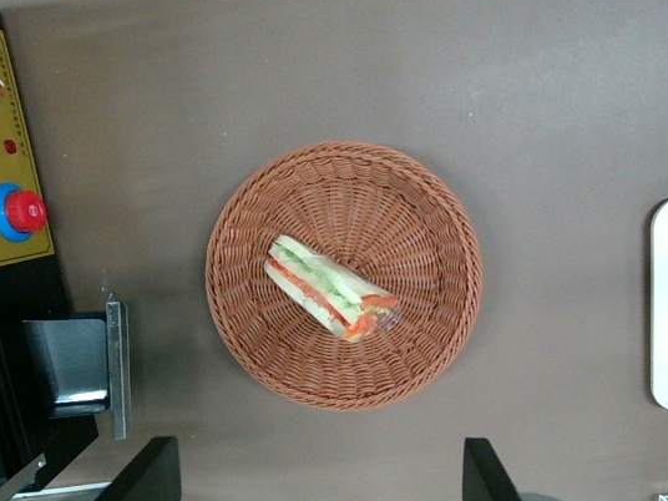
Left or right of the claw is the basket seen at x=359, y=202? right
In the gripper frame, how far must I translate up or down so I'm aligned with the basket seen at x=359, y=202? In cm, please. up: 8.6
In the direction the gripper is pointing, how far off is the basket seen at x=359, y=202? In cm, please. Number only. 38.5
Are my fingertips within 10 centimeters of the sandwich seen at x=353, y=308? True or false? False.
